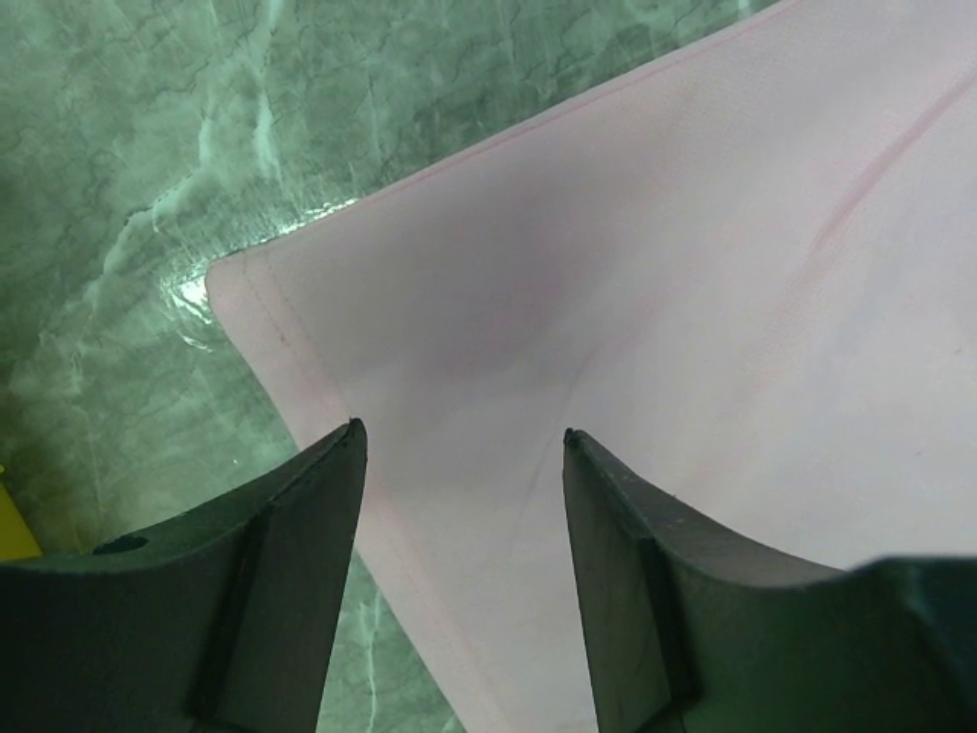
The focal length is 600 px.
[request] L/R offset to the pink fabric at (707, 266) from the tips? Report lengths in centimetres. Return JSON. Count left as positive.
[reply] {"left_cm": -7.6}
[request] Is the pink fabric at (707, 266) still farther away than 3 cm along the line the tool tip is pointing? Return JSON.
[reply] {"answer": true}
